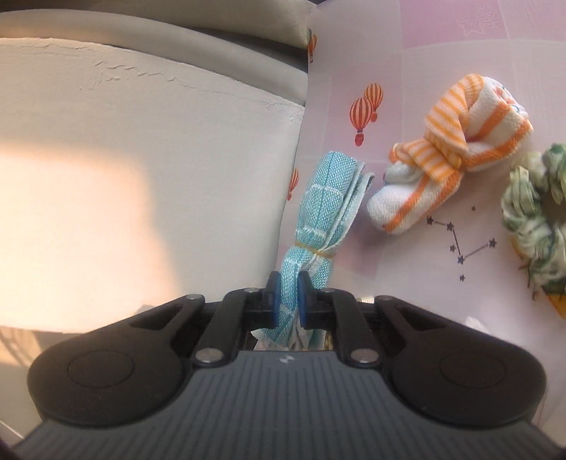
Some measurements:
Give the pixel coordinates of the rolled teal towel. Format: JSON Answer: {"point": [320, 209]}
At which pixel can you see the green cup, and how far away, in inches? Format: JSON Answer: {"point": null, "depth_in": null}
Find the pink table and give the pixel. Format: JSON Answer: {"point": [442, 42]}
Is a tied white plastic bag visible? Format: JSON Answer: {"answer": false}
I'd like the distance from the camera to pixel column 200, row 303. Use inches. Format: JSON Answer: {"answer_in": 3.3}
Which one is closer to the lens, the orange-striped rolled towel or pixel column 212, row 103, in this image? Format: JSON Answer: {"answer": "orange-striped rolled towel"}
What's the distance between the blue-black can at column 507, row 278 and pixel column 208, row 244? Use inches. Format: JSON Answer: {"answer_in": null}
